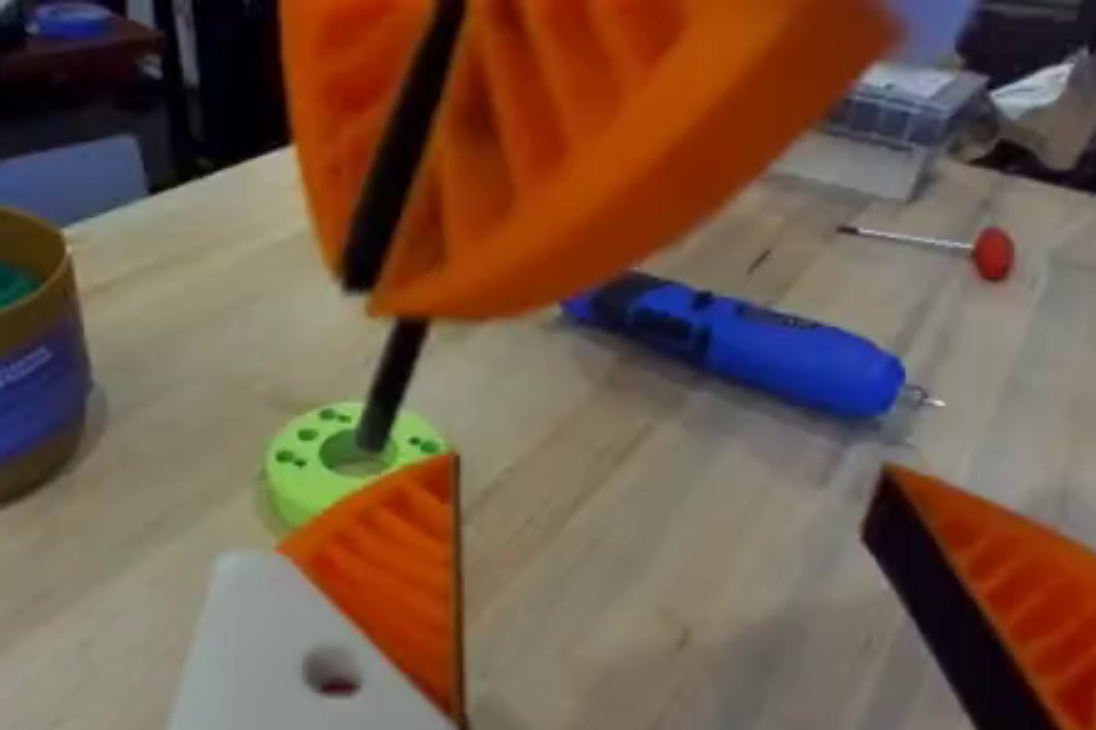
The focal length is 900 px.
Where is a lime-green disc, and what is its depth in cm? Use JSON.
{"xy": [320, 468], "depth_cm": 41.9}
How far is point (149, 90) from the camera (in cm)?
279.0
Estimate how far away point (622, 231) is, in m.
0.09
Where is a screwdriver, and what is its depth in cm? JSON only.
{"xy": [802, 360], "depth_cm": 49.1}
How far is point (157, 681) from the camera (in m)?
0.35
